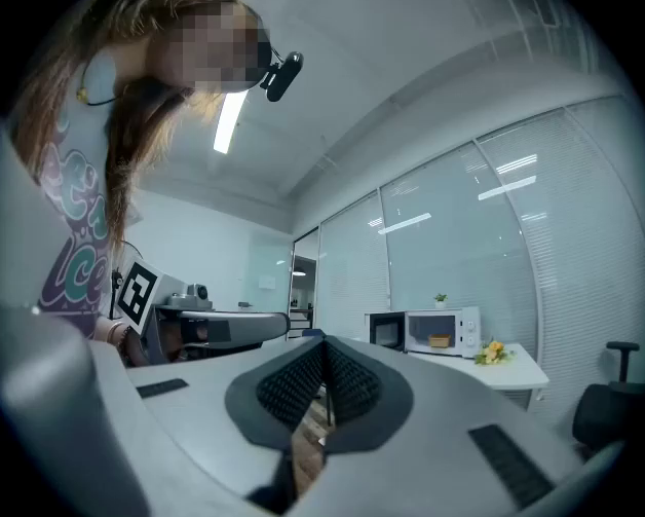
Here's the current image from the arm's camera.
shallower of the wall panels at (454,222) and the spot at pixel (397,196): wall panels at (454,222)
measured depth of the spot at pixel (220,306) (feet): 6.8
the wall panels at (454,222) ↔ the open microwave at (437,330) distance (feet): 2.6
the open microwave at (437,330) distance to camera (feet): 2.8
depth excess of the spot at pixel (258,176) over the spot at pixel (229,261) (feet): 1.3
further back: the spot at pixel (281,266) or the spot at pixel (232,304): spot at pixel (281,266)
